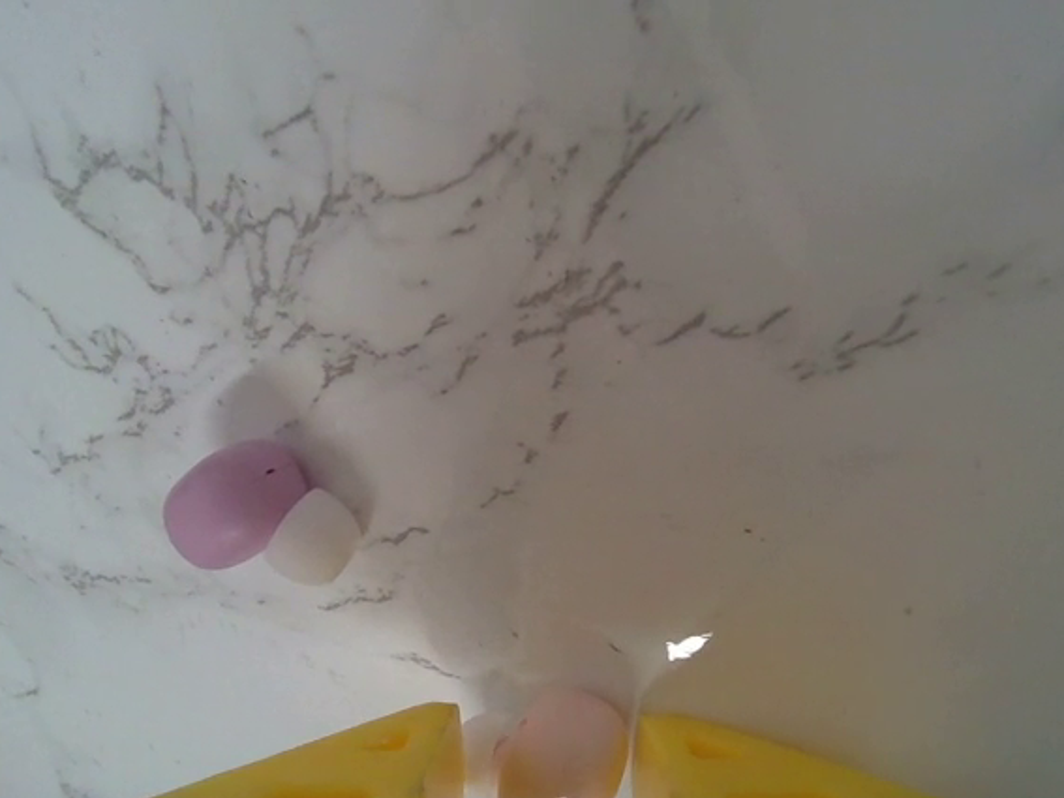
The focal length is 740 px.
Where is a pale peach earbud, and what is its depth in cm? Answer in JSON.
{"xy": [562, 767], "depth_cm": 8.7}
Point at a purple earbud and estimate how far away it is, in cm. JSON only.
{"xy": [231, 502], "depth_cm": 9.1}
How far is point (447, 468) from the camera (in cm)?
8.8
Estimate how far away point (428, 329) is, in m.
0.081
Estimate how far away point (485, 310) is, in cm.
7.7
